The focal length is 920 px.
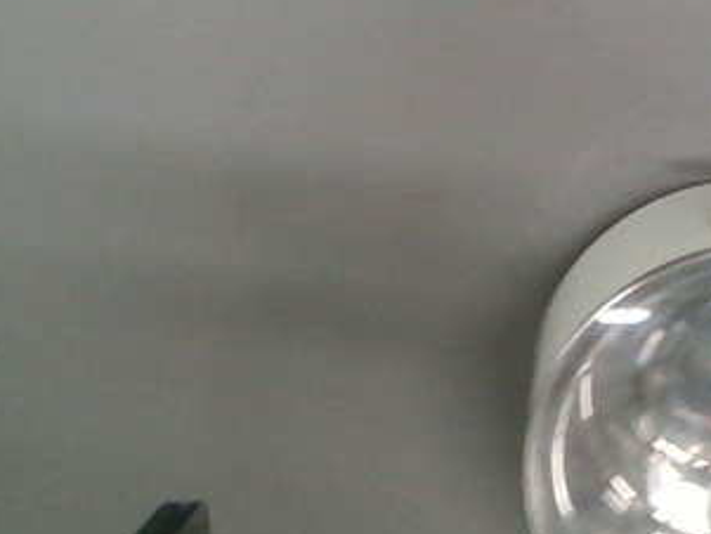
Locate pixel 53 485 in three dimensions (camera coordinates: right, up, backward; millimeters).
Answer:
(-207, -152, -694)

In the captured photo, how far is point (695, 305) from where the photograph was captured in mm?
490

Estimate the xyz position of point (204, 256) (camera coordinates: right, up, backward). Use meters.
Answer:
(-0.093, 0.008, -0.609)

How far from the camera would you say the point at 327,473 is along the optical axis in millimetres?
635

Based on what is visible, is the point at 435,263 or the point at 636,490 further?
the point at 435,263

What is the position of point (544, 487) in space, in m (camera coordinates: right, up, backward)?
(0.092, -0.107, -0.441)

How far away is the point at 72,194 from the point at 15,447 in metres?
0.194

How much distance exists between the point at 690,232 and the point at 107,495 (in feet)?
1.497

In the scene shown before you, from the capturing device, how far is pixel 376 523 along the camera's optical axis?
63.7 cm

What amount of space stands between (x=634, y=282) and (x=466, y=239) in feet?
0.528

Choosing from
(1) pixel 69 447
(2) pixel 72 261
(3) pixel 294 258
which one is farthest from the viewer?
(1) pixel 69 447

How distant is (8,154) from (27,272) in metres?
0.079

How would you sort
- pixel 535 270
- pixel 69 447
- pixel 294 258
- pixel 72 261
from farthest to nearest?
pixel 69 447, pixel 72 261, pixel 294 258, pixel 535 270

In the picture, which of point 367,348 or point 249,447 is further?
point 249,447

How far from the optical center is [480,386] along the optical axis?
1.922 feet

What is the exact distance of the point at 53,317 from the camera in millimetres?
652

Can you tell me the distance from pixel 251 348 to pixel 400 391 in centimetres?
10.1

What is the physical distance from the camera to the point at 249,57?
22.03 inches

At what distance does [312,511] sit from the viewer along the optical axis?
64.7 cm

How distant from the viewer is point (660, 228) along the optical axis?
0.453 m

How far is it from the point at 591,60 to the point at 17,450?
1.565 feet

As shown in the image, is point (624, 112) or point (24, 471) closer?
point (624, 112)

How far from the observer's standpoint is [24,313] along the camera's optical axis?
2.155 ft
